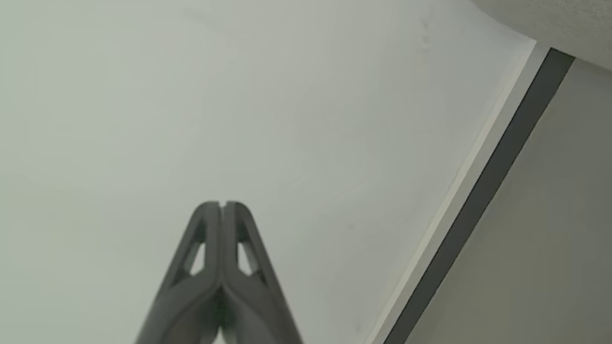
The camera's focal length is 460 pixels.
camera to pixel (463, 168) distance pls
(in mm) 682 mm
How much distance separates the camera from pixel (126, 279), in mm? 654 mm
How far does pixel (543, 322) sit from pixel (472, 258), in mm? 154 mm
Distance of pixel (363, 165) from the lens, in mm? 646 mm
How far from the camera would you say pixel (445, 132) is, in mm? 650 mm
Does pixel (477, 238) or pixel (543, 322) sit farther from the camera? pixel (477, 238)
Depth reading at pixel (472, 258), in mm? 752 mm
